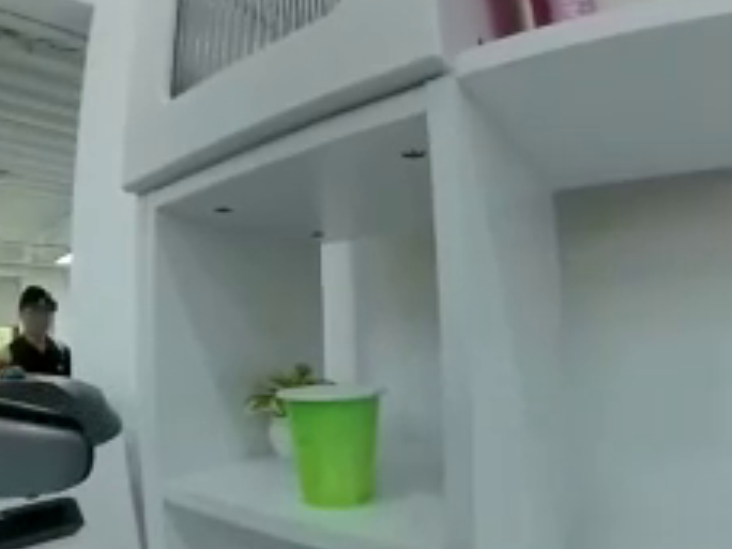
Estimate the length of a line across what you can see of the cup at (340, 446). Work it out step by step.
Physical size ≈ 5.7 cm
Edge pixels: (290, 446), (377, 446)
Size in pixels = 377 - 290 = 87 px
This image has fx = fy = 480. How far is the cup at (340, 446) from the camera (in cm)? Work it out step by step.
Depth = focal length * physical size / size in pixels = 480 * 5.7 / 87 = 31.4 cm
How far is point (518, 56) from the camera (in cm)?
21.1
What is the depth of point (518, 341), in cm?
28.5
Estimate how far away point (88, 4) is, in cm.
137.8
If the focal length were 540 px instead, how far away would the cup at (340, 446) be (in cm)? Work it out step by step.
Depth = focal length * physical size / size in pixels = 540 * 5.7 / 87 = 35.4 cm
